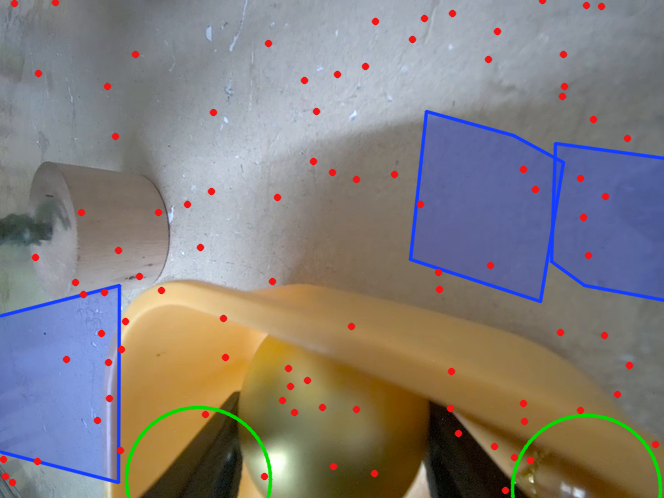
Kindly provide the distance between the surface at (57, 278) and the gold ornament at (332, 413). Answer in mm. roughly 186 millimetres
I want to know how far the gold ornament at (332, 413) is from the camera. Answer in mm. roughly 67 millimetres
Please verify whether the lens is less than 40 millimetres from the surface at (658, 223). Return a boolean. false
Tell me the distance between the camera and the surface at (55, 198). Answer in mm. roughly 153 millimetres
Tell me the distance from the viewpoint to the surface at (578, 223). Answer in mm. roughly 83 millimetres
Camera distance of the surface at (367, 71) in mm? roughly 112 millimetres
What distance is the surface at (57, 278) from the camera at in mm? roughly 161 millimetres
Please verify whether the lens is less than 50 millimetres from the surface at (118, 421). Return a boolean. false
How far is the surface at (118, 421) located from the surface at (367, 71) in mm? roughly 152 millimetres
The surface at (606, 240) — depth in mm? roughly 80 millimetres
